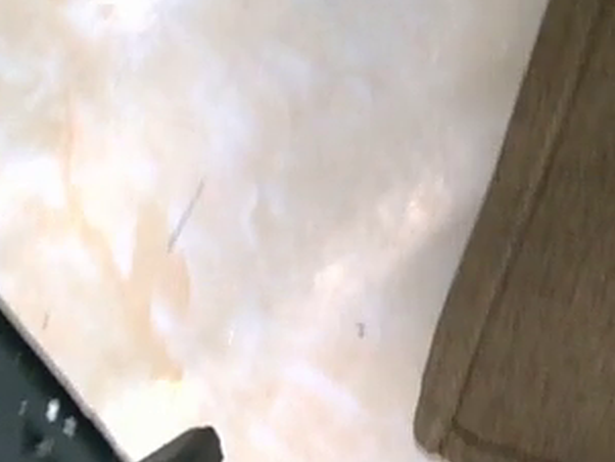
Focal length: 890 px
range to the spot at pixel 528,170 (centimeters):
18.2
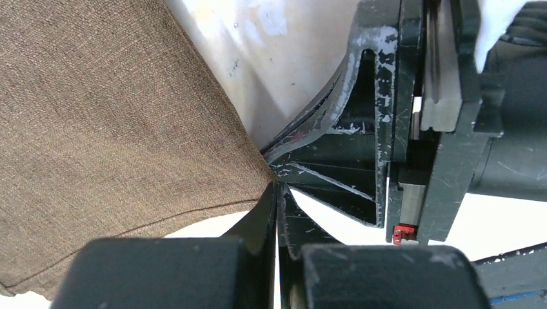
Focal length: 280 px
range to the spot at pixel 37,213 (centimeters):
19.0
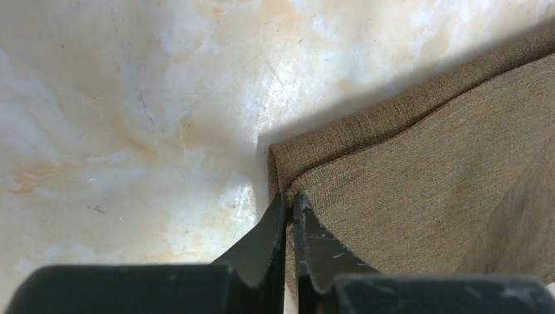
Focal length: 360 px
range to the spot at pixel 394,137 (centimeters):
16.9
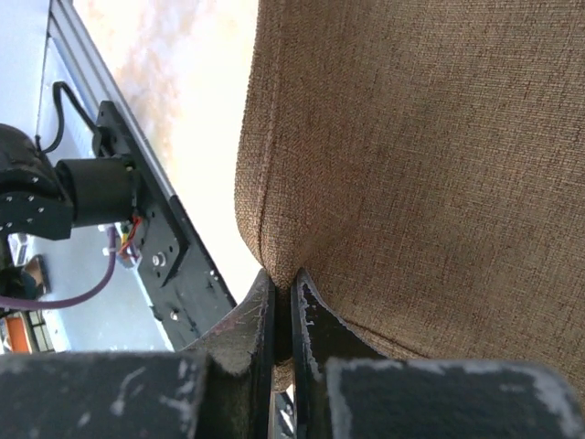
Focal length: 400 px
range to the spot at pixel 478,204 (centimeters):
15.4
